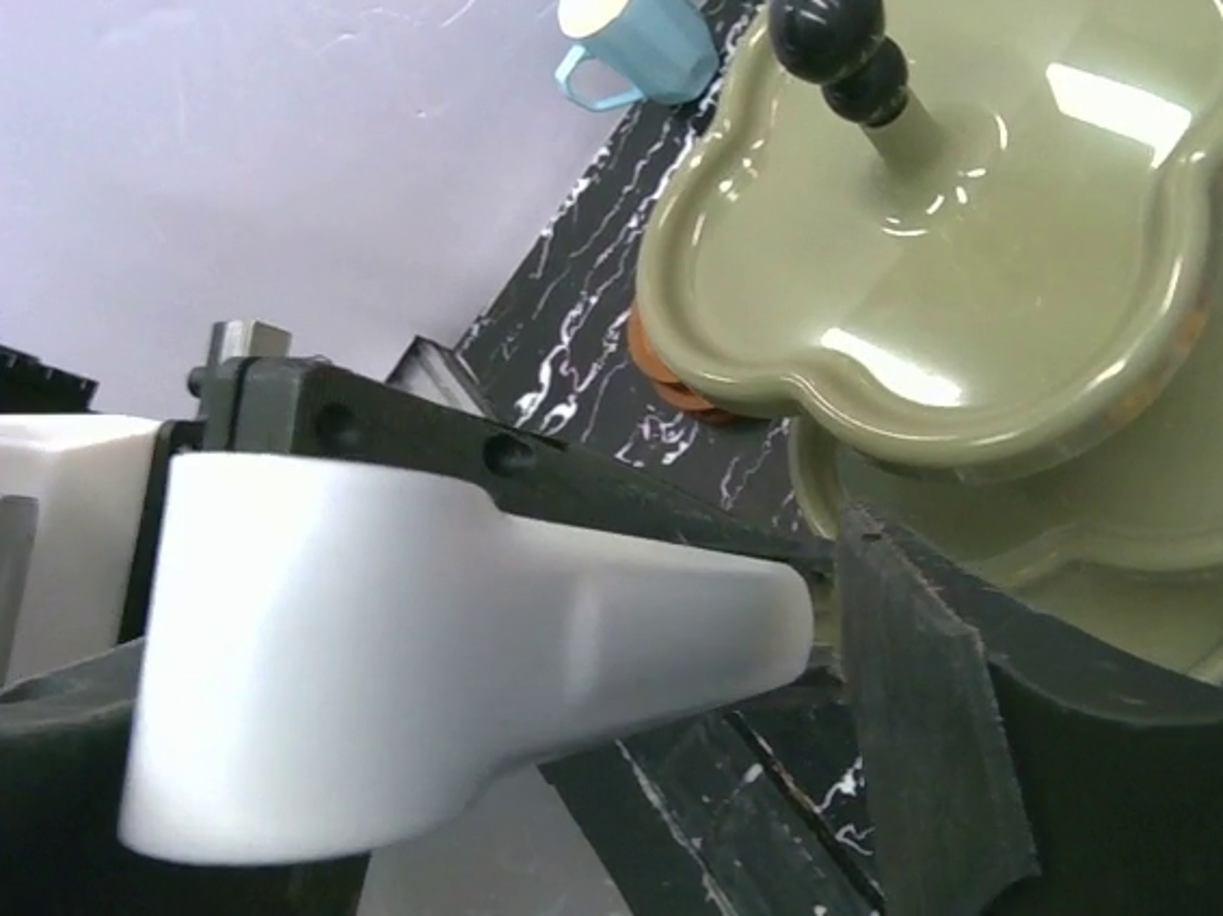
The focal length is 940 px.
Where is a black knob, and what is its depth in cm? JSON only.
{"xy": [828, 18], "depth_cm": 22.6}
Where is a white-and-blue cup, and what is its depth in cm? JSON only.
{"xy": [629, 20], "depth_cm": 66.0}
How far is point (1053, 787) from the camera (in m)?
0.063
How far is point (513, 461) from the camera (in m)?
0.175
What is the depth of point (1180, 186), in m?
0.223
